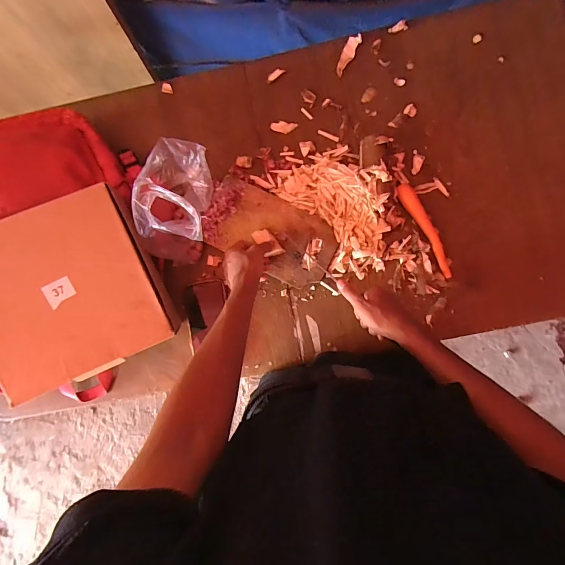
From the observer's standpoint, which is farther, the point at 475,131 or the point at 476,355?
the point at 476,355

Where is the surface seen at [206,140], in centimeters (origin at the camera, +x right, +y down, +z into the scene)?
(-15.3, -28.5, 71.5)

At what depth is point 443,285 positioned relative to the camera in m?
0.639

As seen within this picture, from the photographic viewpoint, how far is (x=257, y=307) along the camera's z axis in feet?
2.217

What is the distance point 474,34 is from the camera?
676mm

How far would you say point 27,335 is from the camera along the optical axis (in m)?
0.527

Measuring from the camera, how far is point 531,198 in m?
0.648

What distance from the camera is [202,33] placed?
1041 millimetres

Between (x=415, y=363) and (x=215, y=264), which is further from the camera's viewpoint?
(x=215, y=264)

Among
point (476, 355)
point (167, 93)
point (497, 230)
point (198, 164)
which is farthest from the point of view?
point (476, 355)

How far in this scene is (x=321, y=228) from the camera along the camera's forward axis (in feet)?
2.162

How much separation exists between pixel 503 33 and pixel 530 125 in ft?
0.598

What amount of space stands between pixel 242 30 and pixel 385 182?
750 millimetres

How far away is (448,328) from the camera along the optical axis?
0.639 m

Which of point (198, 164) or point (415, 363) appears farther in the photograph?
point (198, 164)

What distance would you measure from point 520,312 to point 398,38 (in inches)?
22.14

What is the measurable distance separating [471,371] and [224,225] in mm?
466

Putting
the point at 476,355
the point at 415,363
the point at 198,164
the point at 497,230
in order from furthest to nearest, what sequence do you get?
the point at 476,355 → the point at 497,230 → the point at 198,164 → the point at 415,363

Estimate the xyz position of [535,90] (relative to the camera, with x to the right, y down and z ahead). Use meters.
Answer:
(0.470, -0.356, 0.663)

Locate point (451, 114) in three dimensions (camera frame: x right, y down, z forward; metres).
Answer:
(0.320, -0.317, 0.675)

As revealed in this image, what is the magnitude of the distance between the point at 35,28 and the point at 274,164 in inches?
27.57

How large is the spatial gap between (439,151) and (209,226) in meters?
0.454

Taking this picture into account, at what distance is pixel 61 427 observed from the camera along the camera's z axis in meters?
1.425
